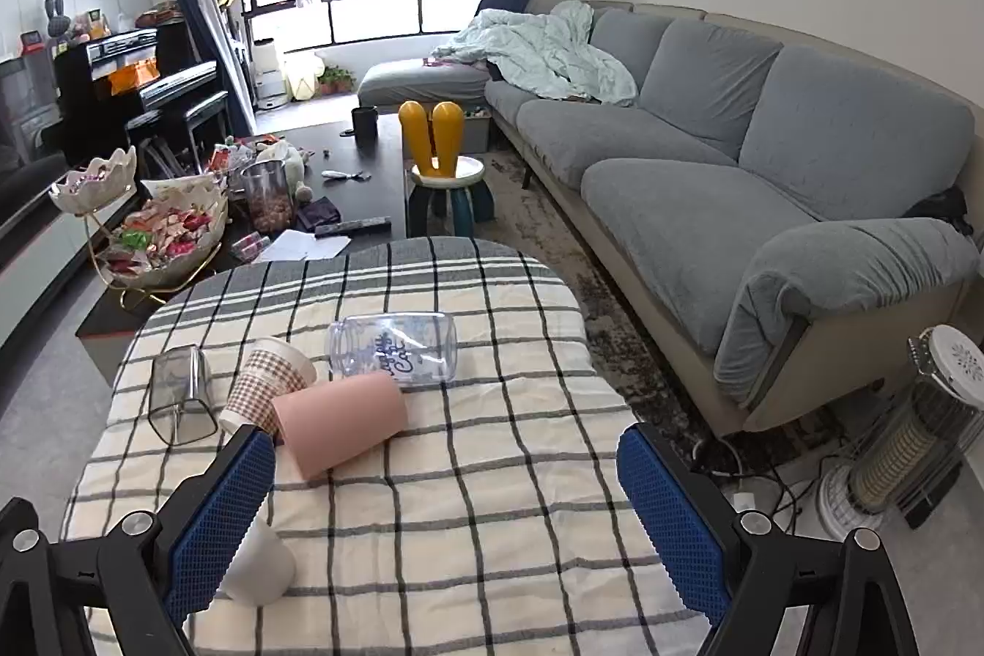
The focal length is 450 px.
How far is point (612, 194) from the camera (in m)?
1.045
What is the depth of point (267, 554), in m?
0.271
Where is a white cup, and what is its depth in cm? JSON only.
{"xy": [261, 572], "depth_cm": 26.2}
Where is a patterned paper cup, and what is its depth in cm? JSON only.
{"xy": [274, 370], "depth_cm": 39.3}
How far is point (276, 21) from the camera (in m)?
3.787
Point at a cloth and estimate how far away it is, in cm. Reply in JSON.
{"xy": [546, 56], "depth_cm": 200.9}
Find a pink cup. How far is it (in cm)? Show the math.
Pixel: (330, 423)
Edges: (325, 383), (361, 453)
Apparent size = √((361 − 325)² + (453 − 383)²) = 79 px
Actual size ≈ 6.6 cm
Depth = focal length × actual size / apparent size = 450 × 6.6 / 79 = 37.6 cm
